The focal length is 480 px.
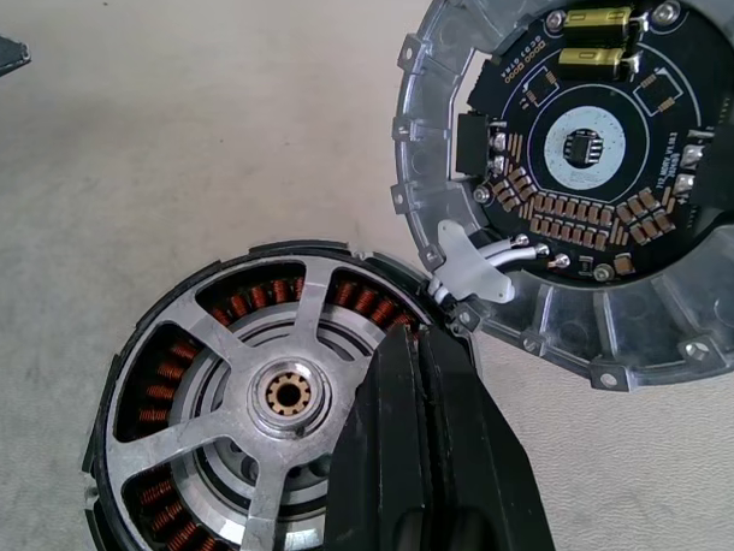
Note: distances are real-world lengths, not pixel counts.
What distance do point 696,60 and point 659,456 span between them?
0.316ft

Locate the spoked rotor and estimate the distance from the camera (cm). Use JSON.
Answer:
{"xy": [282, 391], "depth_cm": 11.0}

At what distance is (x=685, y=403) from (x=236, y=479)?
0.119 meters

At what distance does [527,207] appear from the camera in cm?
9.9

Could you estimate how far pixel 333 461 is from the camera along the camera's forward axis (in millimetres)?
67

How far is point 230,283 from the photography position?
12.1 cm

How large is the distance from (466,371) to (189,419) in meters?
0.068

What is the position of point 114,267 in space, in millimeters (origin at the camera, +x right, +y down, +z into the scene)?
(-88, -3, 164)

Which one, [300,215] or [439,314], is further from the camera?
[300,215]

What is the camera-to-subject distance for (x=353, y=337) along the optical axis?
0.388ft

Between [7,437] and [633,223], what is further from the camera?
[7,437]

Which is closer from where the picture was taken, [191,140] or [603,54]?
[603,54]

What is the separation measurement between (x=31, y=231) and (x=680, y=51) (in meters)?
0.203

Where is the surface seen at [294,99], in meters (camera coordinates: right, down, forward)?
(-0.034, -0.083, 0.220)

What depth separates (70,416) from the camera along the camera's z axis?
133 millimetres

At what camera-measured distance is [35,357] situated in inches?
5.66

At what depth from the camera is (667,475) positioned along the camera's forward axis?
119 mm

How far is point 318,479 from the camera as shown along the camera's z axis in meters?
0.106
